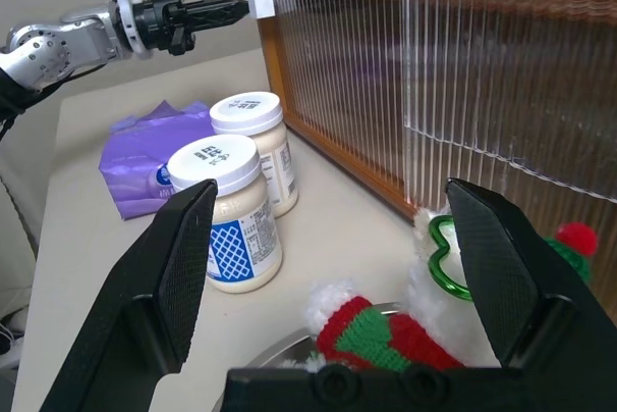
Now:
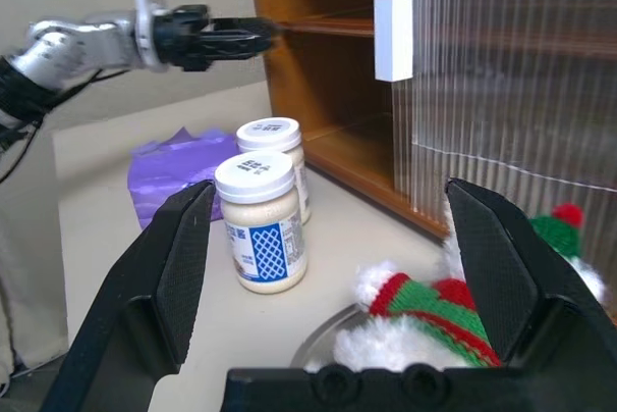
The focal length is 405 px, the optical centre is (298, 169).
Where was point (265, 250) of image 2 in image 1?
[224, 249]
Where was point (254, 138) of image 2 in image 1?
[226, 117]
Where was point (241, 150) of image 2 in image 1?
[215, 130]
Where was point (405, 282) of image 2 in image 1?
[360, 311]
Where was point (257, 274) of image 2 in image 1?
[219, 274]
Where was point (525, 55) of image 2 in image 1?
[534, 19]
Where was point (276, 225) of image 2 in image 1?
[235, 223]
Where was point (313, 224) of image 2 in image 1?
[296, 213]
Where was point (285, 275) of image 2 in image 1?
[251, 275]
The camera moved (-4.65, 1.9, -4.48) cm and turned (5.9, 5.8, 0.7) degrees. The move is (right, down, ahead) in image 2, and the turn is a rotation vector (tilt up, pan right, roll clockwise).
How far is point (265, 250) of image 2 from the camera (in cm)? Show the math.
Same point in image 1: (224, 249)
Lens distortion: small
With the camera's turn undone = (224, 249) rotated by (-5.9, -5.8, -0.7) degrees = (179, 297)
Parallax in x = 179 - 265 = -86 px
Pixels from centre = 179 - 298 = -119 px
Depth = (focal length * move right - pixels from centre * move ahead) / parallax = (405 * (-4.65) - (-119) * (-4.48)) / (-86) = (-1883.25 - 533.12) / (-86) = -2416.37 / (-86) = 28.1 cm
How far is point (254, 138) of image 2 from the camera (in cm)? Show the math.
Same point in image 1: (226, 117)
Lens distortion: small
With the camera's turn undone = (226, 117) rotated by (-5.9, -5.8, -0.7) degrees = (183, 159)
Parallax in x = 183 - 254 = -71 px
Pixels from centre = 183 - 298 = -115 px
Depth = (focal length * move right - pixels from centre * move ahead) / parallax = (405 * (-4.65) - (-115) * (-4.48)) / (-71) = (-1883.25 - 515.2) / (-71) = -2398.45 / (-71) = 33.8 cm
